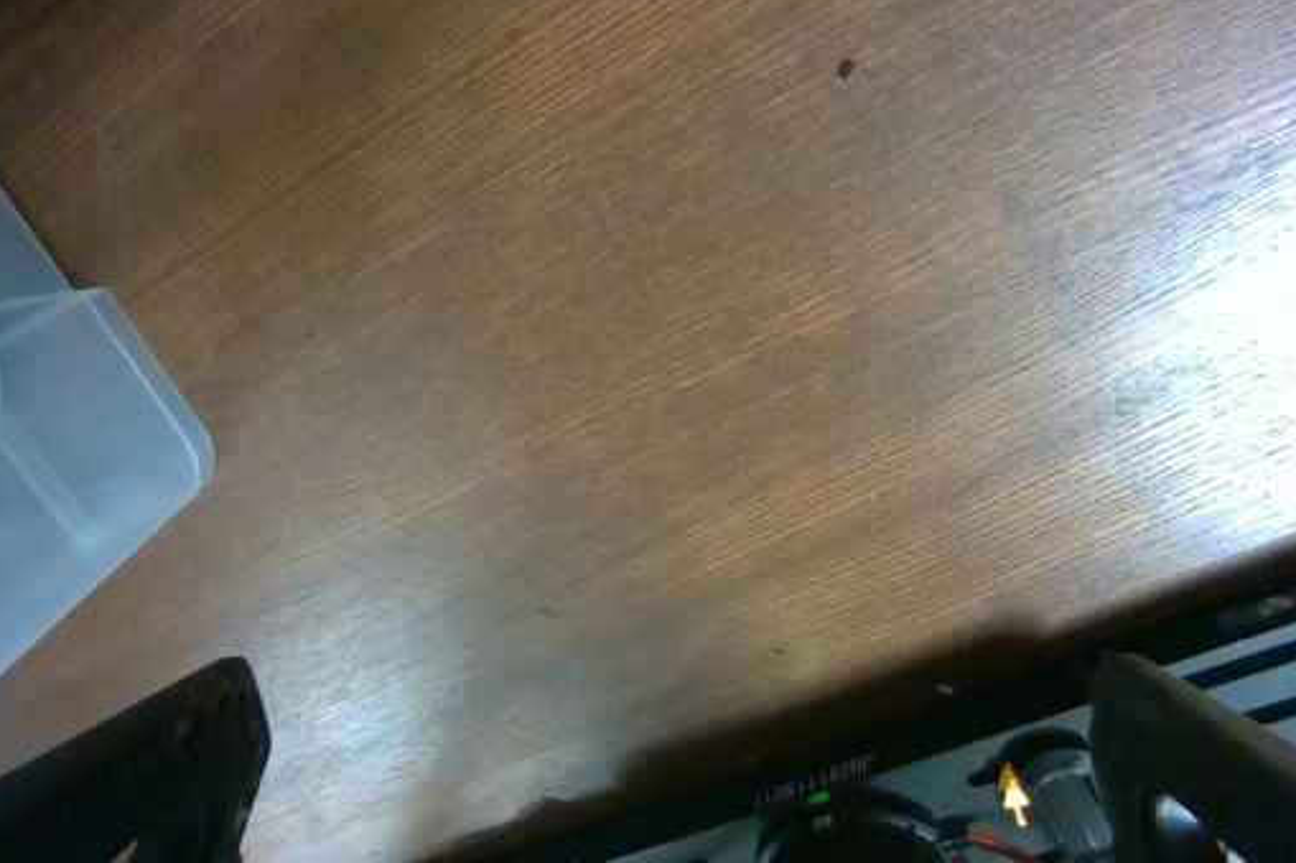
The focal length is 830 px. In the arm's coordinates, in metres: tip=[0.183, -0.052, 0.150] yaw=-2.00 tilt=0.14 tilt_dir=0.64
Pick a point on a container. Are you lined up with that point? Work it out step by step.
Container: at (31, 439)
Spot straight below the gripper: (729, 328)
Error right in the image ≈ -0.246 m
Error up in the image ≈ -0.049 m
Image right, in the arm's axes = (cos(yaw), sin(yaw)) = (cos(-2.00), sin(-2.00)) = (-0.416, -0.909)
Image up, in the arm's axes = (-sin(yaw), cos(yaw)) = (0.909, -0.416)
Move = error right × image right + error up × image up = -0.246 × (-0.416, -0.909) + (-0.049) × (0.909, -0.416) = (0.058, 0.244) m
Target = tip + move = (0.183, -0.052) + (0.058, 0.244) = (0.241, 0.192) m
Length of the move = √(0.058² + 0.244²) = 0.251 m
Lined up (within 0.02 m)? 0.251 ≥ 0.02, so no
